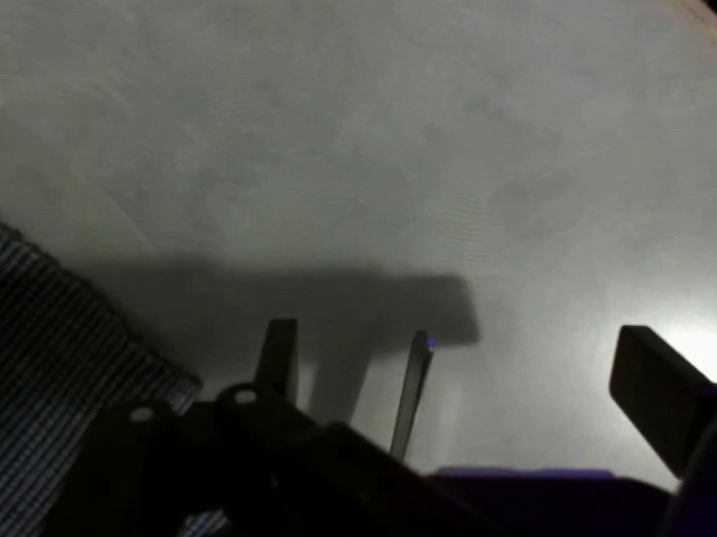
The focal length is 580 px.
In this picture, how far from the camera is the point at (279, 36)? Use inches.
Approx. 6.9 inches.
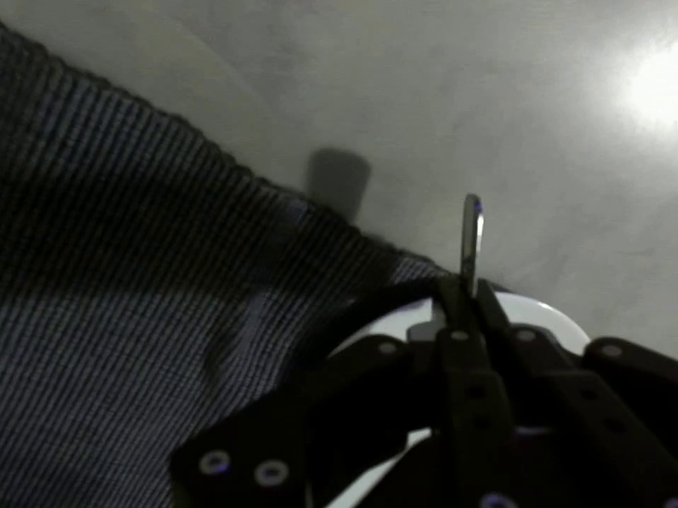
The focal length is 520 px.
In this picture, how far from the camera is the point at (367, 119)? Use inches.
Approx. 6.6 inches.
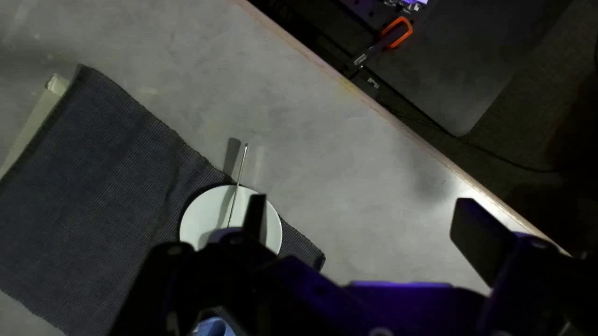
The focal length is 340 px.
In this picture, how far from the camera is the point at (281, 73)? Use inches.
Approx. 18.0 inches.
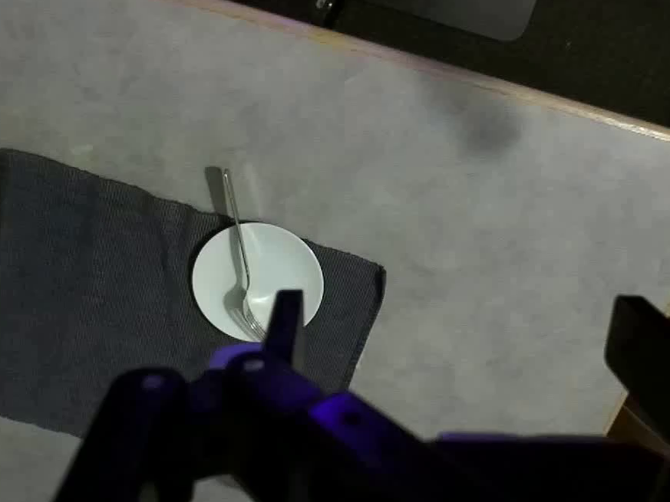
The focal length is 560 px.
In this picture, how far from the camera is the point at (385, 27)? Use inches.
Approx. 48.5 inches.
